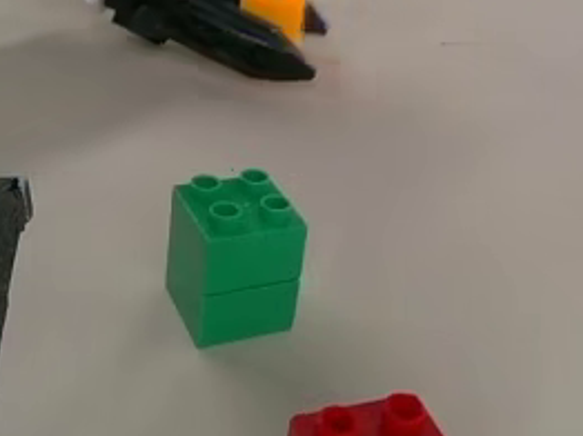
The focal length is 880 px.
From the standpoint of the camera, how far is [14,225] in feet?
0.34

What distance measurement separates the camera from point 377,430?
0.644ft

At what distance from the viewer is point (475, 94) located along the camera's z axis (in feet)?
1.49

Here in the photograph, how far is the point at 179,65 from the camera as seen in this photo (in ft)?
1.42

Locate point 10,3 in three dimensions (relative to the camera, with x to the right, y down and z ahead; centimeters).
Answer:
(-15.3, -11.7, 46.7)

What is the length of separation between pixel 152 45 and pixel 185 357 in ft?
0.75

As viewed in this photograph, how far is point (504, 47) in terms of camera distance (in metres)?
0.52

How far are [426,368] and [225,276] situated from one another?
69mm

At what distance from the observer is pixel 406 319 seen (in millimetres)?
293

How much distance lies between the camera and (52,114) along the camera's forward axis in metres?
0.38

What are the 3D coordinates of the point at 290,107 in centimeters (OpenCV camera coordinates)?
(-0.1, -5.2, 41.1)

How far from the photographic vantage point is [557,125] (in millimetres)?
435

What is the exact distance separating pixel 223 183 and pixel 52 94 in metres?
0.15

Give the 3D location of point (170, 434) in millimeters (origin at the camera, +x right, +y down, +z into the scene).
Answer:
(-32, 57, 239)

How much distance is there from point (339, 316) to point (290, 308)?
2.3 centimetres

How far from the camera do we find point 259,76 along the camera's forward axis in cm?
43.1

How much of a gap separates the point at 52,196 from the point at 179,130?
0.245 feet
